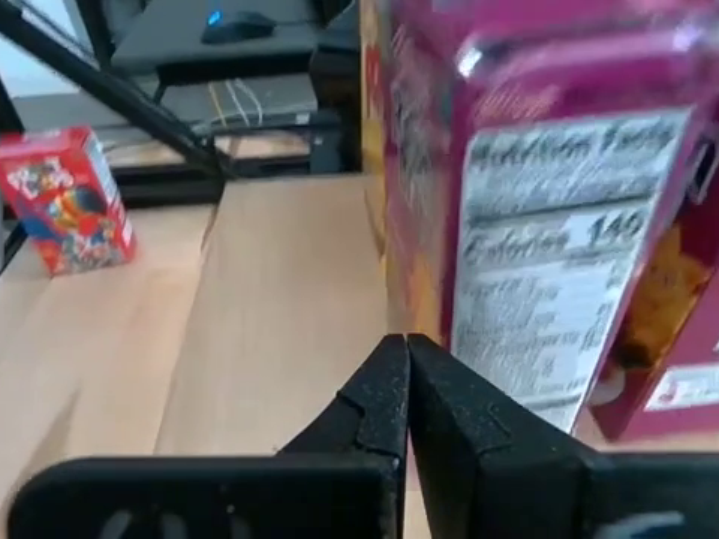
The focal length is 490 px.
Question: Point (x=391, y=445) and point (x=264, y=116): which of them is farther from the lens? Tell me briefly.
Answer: point (x=264, y=116)

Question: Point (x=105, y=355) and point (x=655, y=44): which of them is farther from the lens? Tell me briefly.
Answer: point (x=105, y=355)

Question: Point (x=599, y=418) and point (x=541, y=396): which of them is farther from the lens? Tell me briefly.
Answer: point (x=599, y=418)

